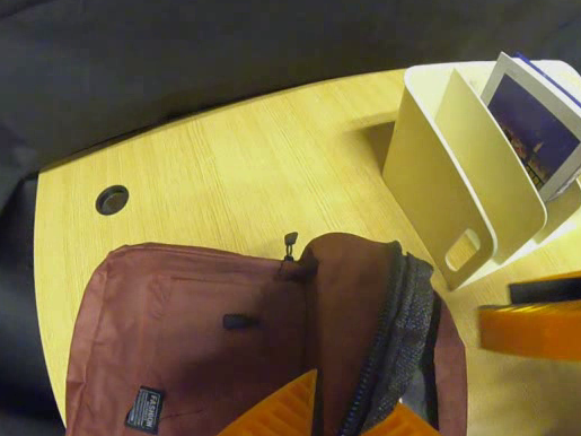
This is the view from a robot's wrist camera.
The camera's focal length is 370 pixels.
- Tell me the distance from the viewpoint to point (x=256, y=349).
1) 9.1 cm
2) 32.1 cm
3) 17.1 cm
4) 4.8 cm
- 2)
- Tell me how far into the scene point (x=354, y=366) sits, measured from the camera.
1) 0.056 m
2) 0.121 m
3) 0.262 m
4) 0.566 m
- 2)
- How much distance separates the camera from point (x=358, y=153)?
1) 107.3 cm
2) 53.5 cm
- 2)
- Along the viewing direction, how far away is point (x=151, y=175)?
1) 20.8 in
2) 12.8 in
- 1)
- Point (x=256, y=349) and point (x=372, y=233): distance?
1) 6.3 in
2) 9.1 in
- 2)
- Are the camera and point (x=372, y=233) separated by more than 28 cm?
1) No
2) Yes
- 2)
